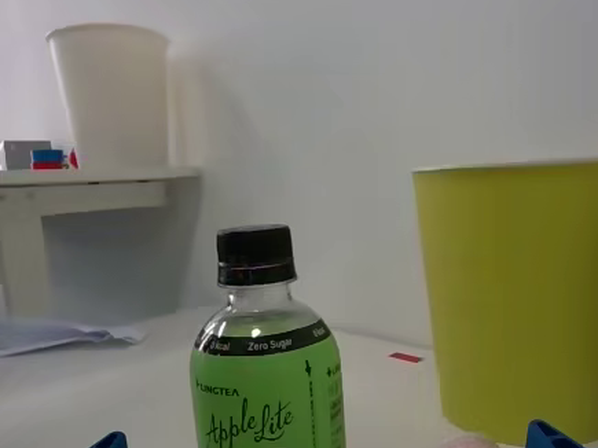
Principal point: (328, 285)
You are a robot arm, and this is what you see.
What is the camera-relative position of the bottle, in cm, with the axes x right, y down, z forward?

-2.2, 3.8, 19.9

